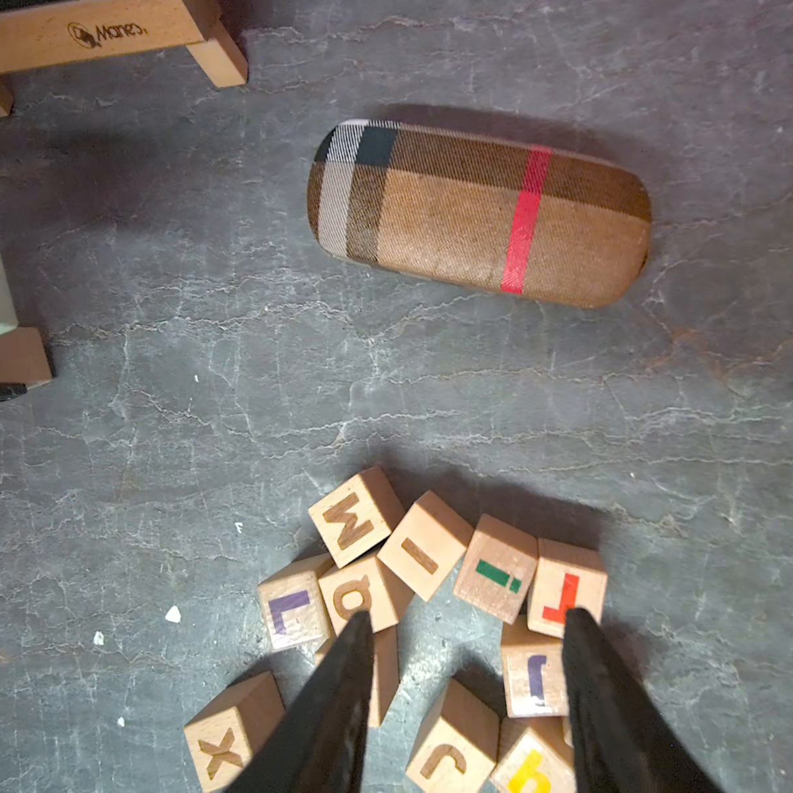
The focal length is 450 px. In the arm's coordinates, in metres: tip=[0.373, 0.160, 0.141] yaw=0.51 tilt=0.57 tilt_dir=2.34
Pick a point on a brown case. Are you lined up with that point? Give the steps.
Brown case: at (500, 216)
Spot straight below the gripper: (506, 532)
Error right in the picture ≈ -0.002 m
Error up in the picture ≈ 0.128 m
Picture right, in the arm's axes = (cos(yaw), sin(yaw)) = (cos(0.51), sin(0.51)) = (0.873, 0.488)
Picture up, in the arm's axes = (-sin(yaw), cos(yaw)) = (-0.488, 0.873)
Move = error right * picture right + error up * picture up = -0.002 * (0.873, 0.488) + 0.128 * (-0.488, 0.873) = (-0.064, 0.111) m
Goal = tip + move = (0.373, 0.160) + (-0.064, 0.111) = (0.309, 0.271) m
Length of the move = sqrt((-0.064)^2 + 0.111^2) = 0.128 m
Lined up (within 0.02 m)? 0.128 >= 0.02, so no
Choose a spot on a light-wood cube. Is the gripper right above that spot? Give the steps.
Light-wood cube: at (231, 728)
Spot straight below the gripper: (506, 532)
Error right in the picture ≈ -0.129 m
Error up in the picture ≈ -0.089 m
Picture right, in the arm's axes = (cos(yaw), sin(yaw)) = (cos(0.51), sin(0.51)) = (0.873, 0.488)
Picture up, in the arm's axes = (-sin(yaw), cos(yaw)) = (-0.488, 0.873)
Move = error right * picture right + error up * picture up = -0.129 * (0.873, 0.488) + (-0.089) * (-0.488, 0.873) = (-0.069, -0.141) m
Goal = tip + move = (0.373, 0.160) + (-0.069, -0.141) = (0.304, 0.019) m
Length of the move = sqrt((-0.069)^2 + (-0.141)^2) = 0.157 m
Lined up (within 0.02 m)? 0.157 >= 0.02, so no
